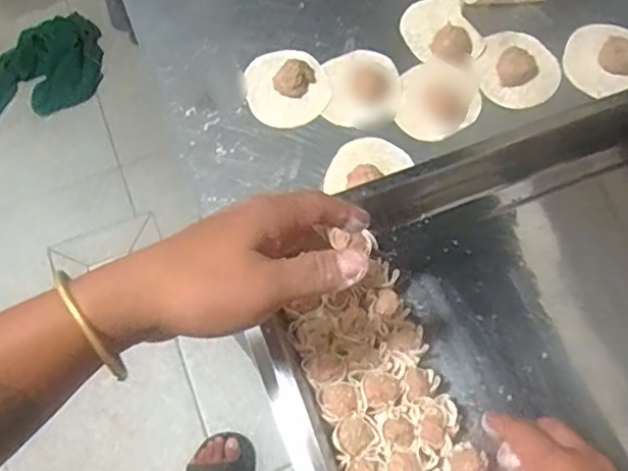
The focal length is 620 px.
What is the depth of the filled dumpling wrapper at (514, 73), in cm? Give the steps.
Edges: (477, 69), (561, 69)
Real size ~ 7.9 cm
Apparent size = 561 - 477 = 84 px
Depth = focal length * real size / apparent size = 620 * 7.9 / 84 = 58.3 cm
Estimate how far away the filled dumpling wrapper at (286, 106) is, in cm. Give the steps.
Edges: (245, 88), (331, 88)
Real size ~ 8.2 cm
Apparent size = 331 - 245 = 86 px
Depth = focal length * real size / apparent size = 620 * 8.2 / 86 = 59.1 cm
